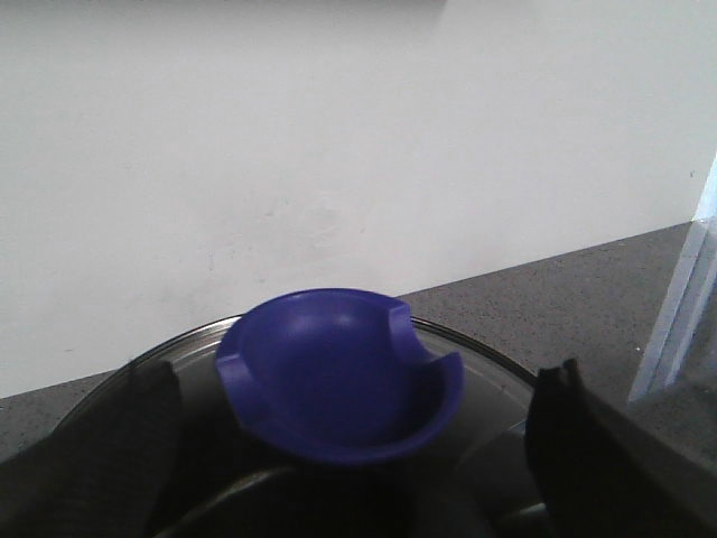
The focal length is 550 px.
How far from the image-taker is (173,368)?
0.344 feet

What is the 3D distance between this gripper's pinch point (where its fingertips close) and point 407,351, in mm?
31

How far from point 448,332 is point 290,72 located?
224mm

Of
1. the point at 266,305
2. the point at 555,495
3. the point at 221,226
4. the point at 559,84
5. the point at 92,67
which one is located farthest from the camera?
the point at 559,84

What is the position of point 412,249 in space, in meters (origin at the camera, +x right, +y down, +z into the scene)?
(0.046, 0.002, 0.476)

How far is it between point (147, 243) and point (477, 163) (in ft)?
0.875

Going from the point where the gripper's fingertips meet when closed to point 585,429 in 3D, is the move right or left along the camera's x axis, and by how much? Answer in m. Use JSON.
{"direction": "right", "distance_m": 0.037}

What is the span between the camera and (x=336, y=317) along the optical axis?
15.2cm

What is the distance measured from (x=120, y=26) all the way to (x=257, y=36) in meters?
0.078

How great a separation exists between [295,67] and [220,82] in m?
0.050

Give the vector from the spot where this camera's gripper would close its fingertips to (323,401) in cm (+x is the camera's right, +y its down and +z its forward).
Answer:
(-0.9, 0.5, 2.1)

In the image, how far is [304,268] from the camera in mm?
434

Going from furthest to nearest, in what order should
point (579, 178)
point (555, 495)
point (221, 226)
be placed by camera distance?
point (579, 178) → point (221, 226) → point (555, 495)

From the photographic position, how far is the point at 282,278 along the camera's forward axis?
1.407 ft

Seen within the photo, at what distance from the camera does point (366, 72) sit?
38.7 centimetres

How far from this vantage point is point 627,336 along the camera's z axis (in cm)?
46.4

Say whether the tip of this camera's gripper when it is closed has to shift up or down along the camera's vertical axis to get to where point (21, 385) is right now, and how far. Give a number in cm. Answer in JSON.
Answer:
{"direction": "down", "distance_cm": 5.9}

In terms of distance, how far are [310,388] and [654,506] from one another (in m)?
0.085

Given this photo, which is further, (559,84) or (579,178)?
(579,178)

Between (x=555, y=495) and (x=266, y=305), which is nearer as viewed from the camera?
(x=555, y=495)

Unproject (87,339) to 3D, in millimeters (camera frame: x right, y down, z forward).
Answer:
(-185, 63, 379)

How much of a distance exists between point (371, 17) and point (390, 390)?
0.302 meters

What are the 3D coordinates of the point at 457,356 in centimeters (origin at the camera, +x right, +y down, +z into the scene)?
(2.4, 2.7, 13.6)

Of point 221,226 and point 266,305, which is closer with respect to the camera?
point 266,305

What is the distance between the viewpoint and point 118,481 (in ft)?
0.274

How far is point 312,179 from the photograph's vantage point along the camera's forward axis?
15.79 inches

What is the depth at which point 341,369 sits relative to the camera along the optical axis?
145 millimetres
